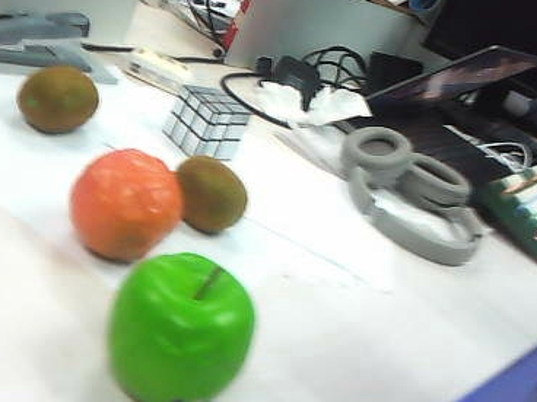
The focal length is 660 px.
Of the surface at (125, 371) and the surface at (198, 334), the surface at (198, 334) is higher.
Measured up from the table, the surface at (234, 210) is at 29mm.
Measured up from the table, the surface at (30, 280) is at 0mm.
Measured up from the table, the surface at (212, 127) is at 37mm.
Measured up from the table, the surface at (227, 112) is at 54mm.
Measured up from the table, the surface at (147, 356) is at 43mm.
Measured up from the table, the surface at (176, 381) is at 38mm.
